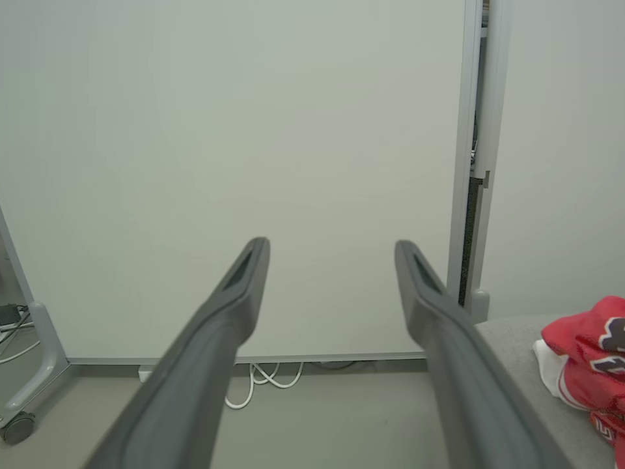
Prompt: I'm trying to tell which is farther from the camera, the spot at pixel column 363, row 386 or the spot at pixel column 4, row 329.
Response: the spot at pixel column 4, row 329

Prompt: Estimate the distance from the camera to the spot at pixel column 275, row 355. A rough figure will do.
Response: about 788 millimetres

Prompt: From this vantage point, how far off is the spot at pixel column 557, row 75? A rough figure will do.
Response: about 517 millimetres

Prompt: Between the spot at pixel column 363, row 386 and the spot at pixel column 4, row 329, how far is it? A rough figure will do.
Response: about 1205 millimetres

